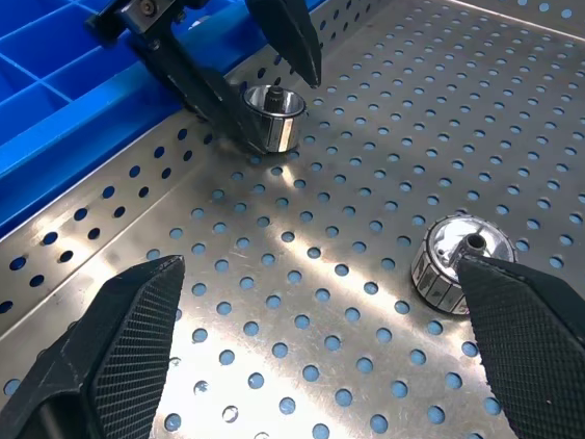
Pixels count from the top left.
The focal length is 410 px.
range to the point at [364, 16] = 319 mm
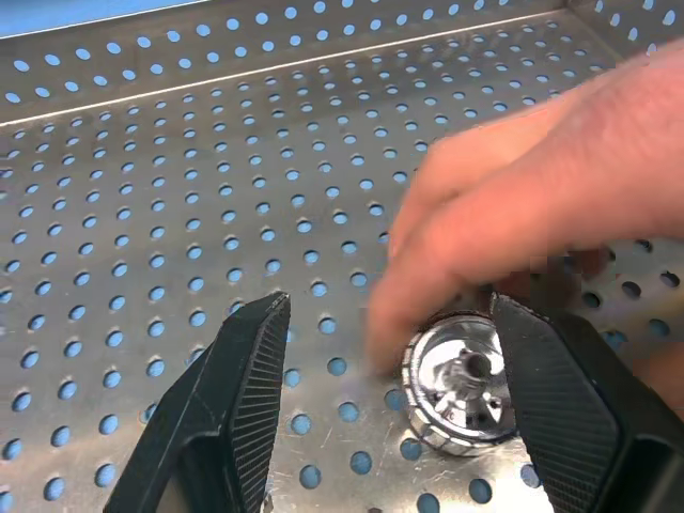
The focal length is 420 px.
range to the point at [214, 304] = 186 mm
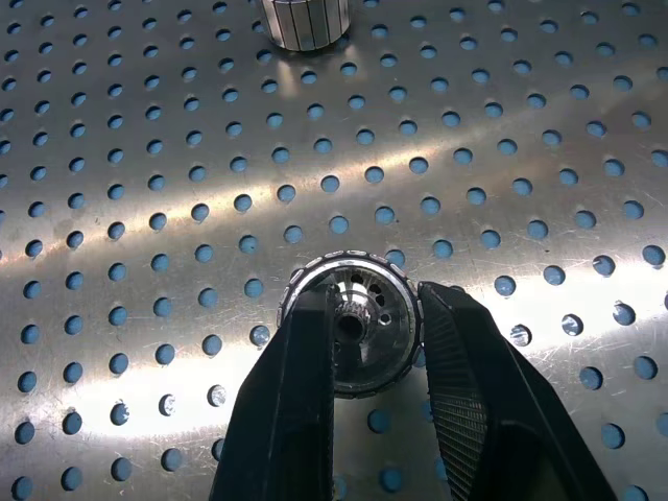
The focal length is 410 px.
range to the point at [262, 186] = 175 mm
